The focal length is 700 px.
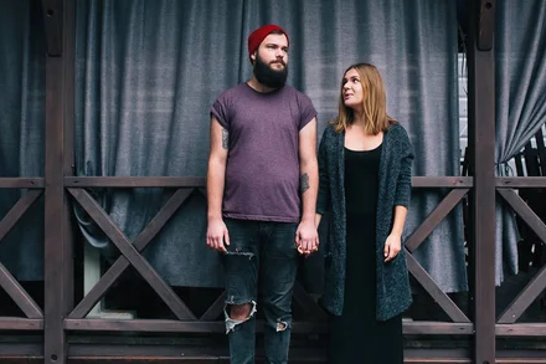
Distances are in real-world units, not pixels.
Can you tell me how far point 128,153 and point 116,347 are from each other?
122 cm

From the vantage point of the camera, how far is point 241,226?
3.76 m

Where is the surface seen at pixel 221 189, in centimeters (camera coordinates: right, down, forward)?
(-28, 4, 377)

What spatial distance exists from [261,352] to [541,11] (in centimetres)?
271

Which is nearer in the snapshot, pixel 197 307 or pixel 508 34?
pixel 508 34

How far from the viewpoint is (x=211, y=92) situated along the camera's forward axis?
440cm

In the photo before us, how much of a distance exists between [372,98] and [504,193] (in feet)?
3.54

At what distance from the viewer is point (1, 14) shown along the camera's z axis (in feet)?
14.9

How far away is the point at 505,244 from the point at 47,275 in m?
2.83

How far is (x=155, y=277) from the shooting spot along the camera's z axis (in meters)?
4.29

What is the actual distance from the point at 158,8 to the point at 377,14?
54.6 inches

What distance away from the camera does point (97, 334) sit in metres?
4.43

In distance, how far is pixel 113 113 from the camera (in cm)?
444

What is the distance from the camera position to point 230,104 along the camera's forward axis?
3794 mm

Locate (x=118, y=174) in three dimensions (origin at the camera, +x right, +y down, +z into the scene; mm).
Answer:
(-971, -47, 4394)

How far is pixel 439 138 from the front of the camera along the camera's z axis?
4.35 m

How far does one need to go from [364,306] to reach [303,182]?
0.74m

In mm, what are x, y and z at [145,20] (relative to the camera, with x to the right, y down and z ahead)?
(-810, -1028, 4463)

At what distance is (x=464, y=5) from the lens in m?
5.27

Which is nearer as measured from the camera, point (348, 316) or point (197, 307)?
point (348, 316)

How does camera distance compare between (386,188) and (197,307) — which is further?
(197,307)
